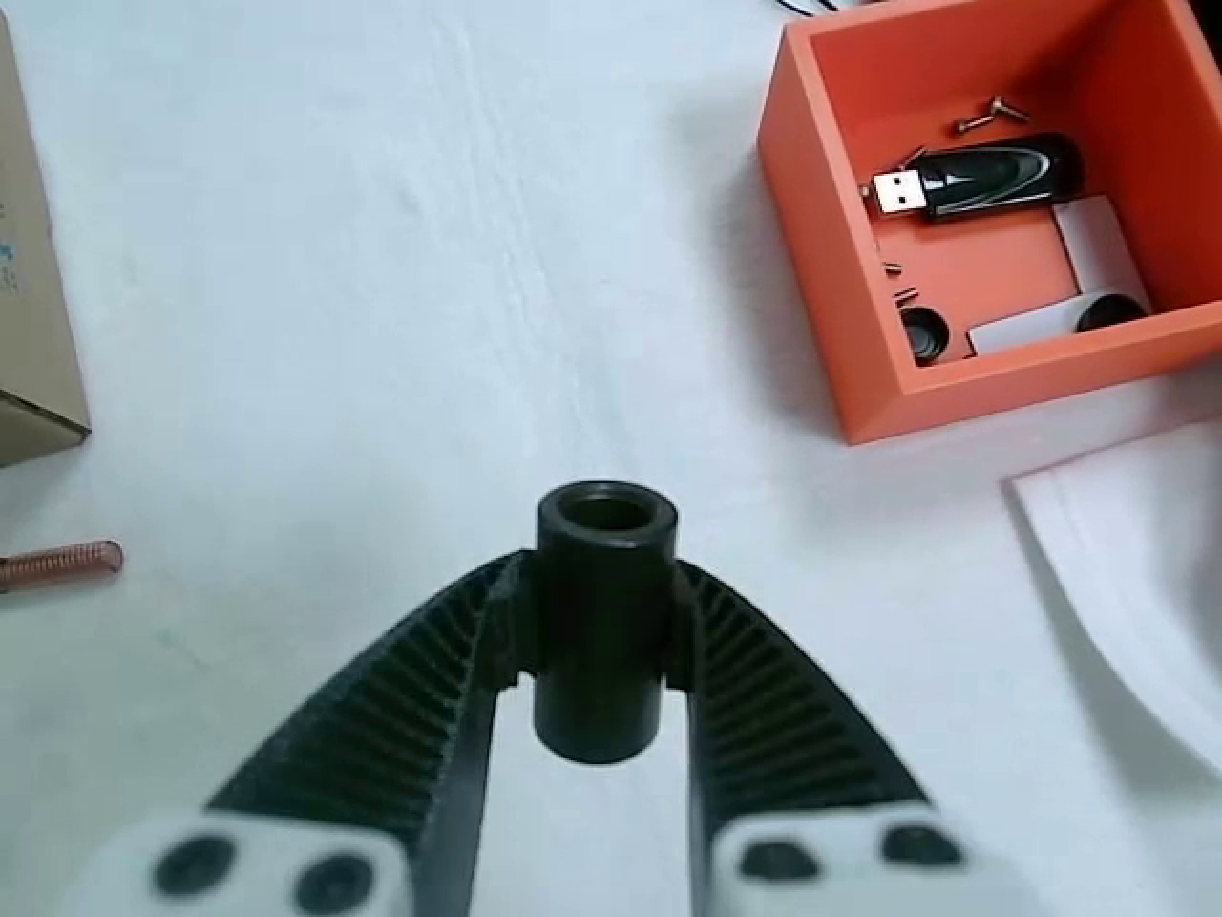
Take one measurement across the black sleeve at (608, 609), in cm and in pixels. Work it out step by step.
True size ≈ 4.6 cm
Edges: (601, 765), (615, 483)
Size in pixels = sqrt((615 - 601)^2 + (765 - 483)^2) = 282 px
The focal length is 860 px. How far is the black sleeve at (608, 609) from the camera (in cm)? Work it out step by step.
Distance from the camera = focal length * true size / size in pixels = 860 * 4.6 / 282 = 14.0 cm
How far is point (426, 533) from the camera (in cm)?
23.9
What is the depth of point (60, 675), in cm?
23.2
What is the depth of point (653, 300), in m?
0.25
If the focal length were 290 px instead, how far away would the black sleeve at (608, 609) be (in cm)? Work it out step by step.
Distance from the camera = focal length * true size / size in pixels = 290 * 4.6 / 282 = 4.7 cm
